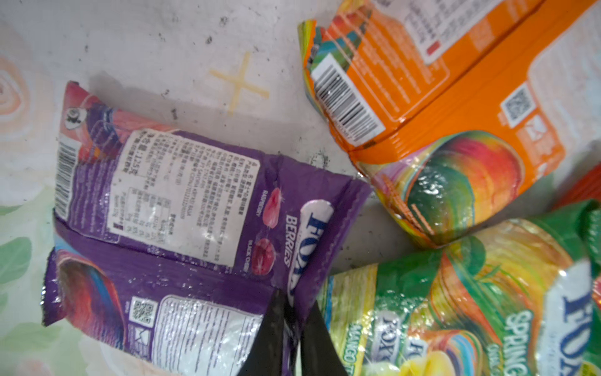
If the green packet seen at column 485, row 306's image x-coordinate (increasing rightward) were mistakenly reported using the crinkly purple packet seen at column 195, row 225's, would the value be too large or too small?
[1] too small
[2] too large
Answer: [1]
Splitting the picture with one vertical line so the green packet seen at column 485, row 306 and the crinkly purple packet seen at column 195, row 225 land on different sides, which side gets the green packet seen at column 485, row 306: right or left?
[1] right
[2] left
Answer: [1]
